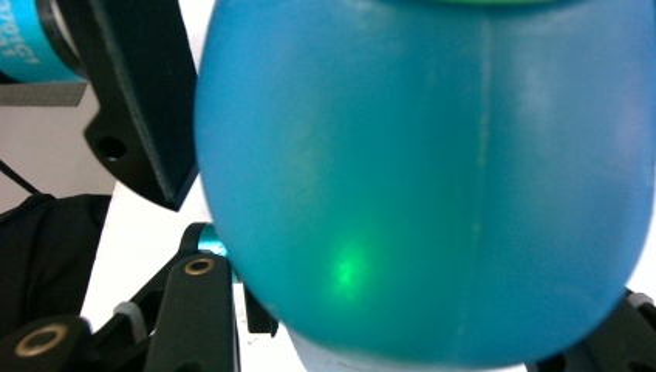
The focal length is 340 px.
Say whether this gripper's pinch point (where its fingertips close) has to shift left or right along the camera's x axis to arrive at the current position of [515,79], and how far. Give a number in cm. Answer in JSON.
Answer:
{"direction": "right", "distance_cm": 1.6}

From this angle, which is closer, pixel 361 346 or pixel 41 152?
pixel 361 346

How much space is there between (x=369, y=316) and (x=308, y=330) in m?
0.015

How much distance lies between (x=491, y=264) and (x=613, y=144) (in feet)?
0.079

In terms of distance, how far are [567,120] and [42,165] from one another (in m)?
1.443

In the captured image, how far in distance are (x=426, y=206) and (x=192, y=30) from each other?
434 millimetres

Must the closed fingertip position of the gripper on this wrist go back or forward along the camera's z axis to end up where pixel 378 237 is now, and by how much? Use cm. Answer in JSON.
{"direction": "back", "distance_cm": 5.9}

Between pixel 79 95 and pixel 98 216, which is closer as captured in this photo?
pixel 98 216

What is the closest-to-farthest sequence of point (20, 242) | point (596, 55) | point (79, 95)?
point (596, 55) → point (20, 242) → point (79, 95)

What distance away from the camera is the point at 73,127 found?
1.184 metres

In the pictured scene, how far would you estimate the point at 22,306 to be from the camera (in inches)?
13.09

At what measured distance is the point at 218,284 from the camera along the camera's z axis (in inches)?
2.71

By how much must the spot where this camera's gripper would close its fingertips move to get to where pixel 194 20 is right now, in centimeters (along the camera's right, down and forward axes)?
(-17.2, -20.8, 29.6)

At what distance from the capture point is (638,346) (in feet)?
0.186

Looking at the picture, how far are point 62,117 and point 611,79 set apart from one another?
5.082 ft

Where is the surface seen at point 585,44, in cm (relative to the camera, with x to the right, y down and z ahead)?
(3.4, -1.9, 4.4)

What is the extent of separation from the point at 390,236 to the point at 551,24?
0.036 m

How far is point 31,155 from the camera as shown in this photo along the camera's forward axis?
1.126 m

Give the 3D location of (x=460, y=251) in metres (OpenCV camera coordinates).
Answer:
(0.020, 0.010, 0.052)

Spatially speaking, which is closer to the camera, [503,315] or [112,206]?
[503,315]

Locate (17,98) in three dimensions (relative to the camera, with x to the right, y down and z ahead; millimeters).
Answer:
(-1171, -329, 1264)

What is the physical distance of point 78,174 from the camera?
108.3cm

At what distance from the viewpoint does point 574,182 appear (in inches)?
1.89

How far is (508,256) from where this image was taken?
51 mm

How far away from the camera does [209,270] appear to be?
73 millimetres

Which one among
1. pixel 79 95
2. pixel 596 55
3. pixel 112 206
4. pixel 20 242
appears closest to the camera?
pixel 596 55

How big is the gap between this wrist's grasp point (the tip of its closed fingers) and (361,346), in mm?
55
